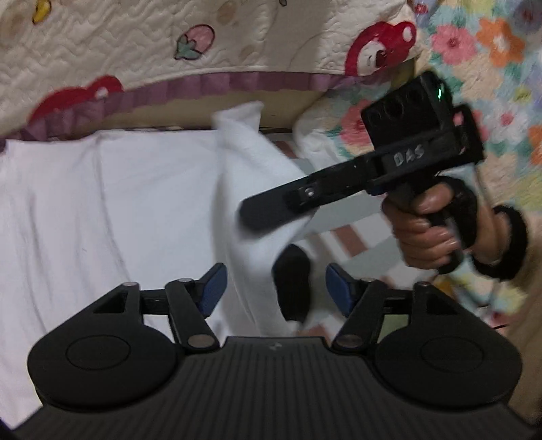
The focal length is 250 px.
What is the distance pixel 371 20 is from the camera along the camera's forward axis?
443 mm

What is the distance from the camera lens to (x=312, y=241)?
0.45 meters

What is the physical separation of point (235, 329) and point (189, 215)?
0.18 meters

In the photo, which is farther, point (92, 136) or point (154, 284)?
point (92, 136)

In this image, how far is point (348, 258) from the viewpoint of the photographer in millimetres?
458

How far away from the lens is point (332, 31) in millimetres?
458

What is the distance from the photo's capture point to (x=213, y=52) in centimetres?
39.2

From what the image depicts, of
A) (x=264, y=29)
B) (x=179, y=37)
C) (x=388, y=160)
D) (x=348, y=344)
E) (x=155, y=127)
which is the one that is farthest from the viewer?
(x=155, y=127)

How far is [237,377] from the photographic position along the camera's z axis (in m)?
0.05

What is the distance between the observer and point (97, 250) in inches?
10.49

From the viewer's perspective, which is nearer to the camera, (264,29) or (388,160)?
(388,160)

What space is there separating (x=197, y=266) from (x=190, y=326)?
0.898 feet

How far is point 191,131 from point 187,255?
295mm

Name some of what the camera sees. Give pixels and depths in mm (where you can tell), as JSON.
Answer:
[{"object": "quilted cartoon-print blanket", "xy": [210, 37], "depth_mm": 366}, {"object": "floral quilt", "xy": [491, 51]}]

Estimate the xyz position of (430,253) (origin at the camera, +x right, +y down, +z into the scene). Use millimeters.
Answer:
(129, 34, 178)

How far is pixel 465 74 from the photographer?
50.6 centimetres

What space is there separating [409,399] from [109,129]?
535 millimetres

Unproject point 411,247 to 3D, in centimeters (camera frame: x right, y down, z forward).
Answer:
(11.6, 3.0, 19.2)
